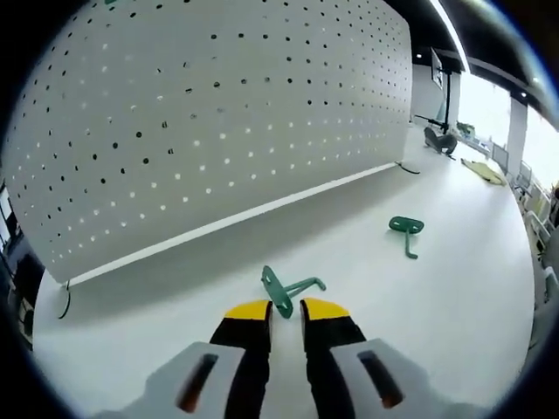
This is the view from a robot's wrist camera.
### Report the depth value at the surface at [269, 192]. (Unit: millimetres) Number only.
220

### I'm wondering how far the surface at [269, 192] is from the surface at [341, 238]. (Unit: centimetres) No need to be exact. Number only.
10

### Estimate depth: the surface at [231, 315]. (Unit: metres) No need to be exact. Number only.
0.08

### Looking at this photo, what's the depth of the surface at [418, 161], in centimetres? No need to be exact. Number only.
38

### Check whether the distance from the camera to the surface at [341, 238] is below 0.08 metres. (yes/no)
no

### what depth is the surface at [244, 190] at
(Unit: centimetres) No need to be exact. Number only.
20

